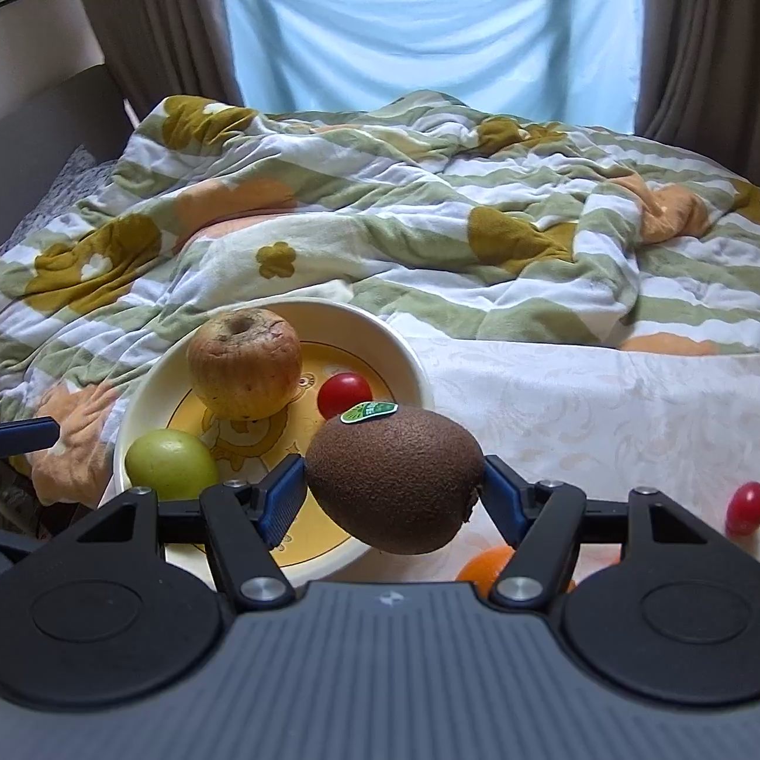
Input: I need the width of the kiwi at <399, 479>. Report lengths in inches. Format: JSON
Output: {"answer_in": 2.0}
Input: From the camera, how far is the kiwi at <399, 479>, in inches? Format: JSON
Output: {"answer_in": 4.4}
